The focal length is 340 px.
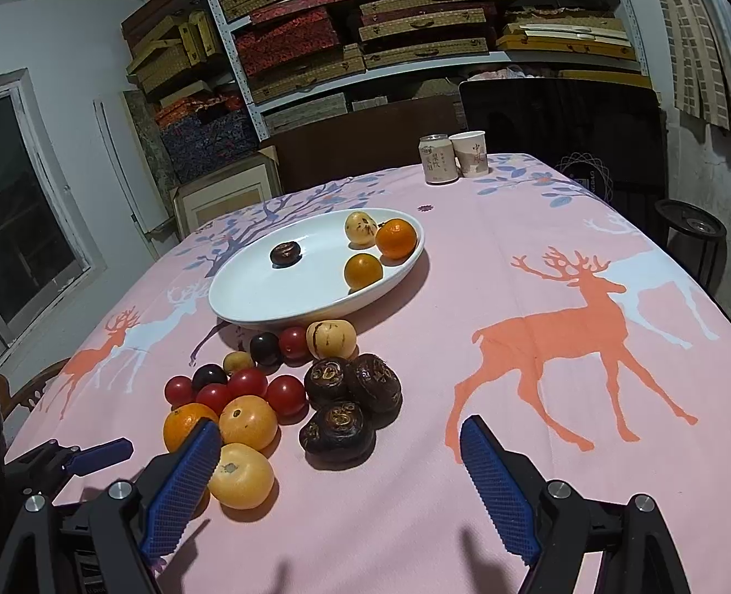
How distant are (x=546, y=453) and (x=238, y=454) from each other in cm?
18.3

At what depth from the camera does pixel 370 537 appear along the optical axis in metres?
0.14

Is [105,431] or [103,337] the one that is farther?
[103,337]

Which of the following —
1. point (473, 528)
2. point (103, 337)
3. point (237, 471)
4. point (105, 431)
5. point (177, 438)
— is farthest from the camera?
point (103, 337)

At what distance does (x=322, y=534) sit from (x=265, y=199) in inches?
61.23

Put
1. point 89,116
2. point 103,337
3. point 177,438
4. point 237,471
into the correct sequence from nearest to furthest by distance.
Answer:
1. point 237,471
2. point 177,438
3. point 103,337
4. point 89,116

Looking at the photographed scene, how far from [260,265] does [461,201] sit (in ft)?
1.05

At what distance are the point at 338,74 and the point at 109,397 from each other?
1.46m

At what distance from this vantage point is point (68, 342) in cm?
100.5

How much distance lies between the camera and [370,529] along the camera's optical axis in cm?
14.9

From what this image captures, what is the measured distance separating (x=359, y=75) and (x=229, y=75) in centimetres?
98.4

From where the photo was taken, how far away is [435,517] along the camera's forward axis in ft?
0.48

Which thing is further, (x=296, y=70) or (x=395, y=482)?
(x=296, y=70)

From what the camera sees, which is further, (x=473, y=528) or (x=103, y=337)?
(x=103, y=337)

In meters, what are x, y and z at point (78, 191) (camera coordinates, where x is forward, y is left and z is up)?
(1.076, 1.284, 0.530)

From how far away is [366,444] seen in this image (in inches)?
7.41

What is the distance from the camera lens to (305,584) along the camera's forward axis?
125mm

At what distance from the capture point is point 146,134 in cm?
142.8

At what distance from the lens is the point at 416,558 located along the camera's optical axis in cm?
12.9

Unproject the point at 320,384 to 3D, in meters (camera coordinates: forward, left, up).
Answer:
(0.229, 0.031, -0.061)

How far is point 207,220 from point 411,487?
1734 millimetres

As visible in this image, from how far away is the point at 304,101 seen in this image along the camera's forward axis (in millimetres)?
1375

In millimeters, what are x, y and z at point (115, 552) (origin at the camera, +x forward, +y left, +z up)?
(39, 50, -50)
